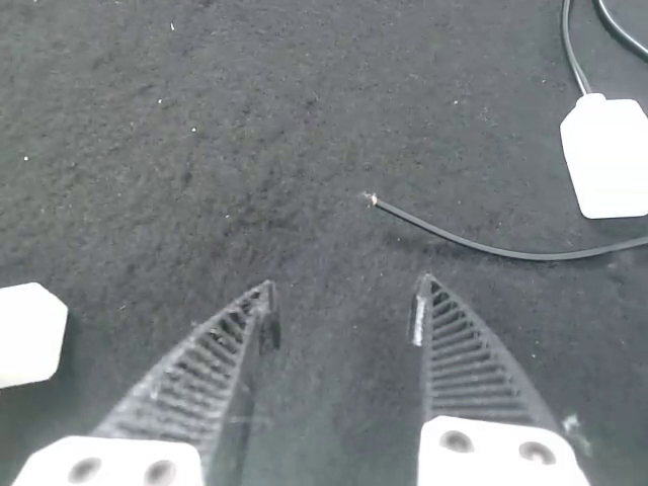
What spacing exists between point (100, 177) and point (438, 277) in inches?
5.81

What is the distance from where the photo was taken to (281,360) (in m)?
0.17

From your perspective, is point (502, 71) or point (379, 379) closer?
point (379, 379)

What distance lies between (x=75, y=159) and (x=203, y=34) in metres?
0.09

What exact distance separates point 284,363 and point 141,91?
140 millimetres

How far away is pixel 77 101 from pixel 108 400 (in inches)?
5.25

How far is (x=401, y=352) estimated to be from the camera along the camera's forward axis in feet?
0.57

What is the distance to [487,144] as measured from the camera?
0.680ft

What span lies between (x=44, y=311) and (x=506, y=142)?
0.649ft

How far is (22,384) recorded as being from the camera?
16.6cm

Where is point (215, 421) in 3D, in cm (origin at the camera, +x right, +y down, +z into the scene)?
(-1.9, 3.4, 8.4)

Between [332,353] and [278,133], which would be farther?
[278,133]

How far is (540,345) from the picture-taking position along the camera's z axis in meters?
0.17

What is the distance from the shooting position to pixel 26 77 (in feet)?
0.71

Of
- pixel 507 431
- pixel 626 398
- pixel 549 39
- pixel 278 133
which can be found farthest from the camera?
pixel 549 39

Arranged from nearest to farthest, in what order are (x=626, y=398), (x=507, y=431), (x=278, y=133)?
(x=507, y=431), (x=626, y=398), (x=278, y=133)

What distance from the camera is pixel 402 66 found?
0.22 metres

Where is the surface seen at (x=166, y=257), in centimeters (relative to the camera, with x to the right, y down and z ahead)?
(-6.1, 0.9, 18.5)

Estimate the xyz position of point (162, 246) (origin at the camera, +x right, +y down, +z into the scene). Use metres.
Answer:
(-0.063, 0.004, 0.186)

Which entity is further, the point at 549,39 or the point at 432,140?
the point at 549,39

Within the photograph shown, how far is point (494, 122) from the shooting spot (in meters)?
0.21

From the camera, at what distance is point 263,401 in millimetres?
166

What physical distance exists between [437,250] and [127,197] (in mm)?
131
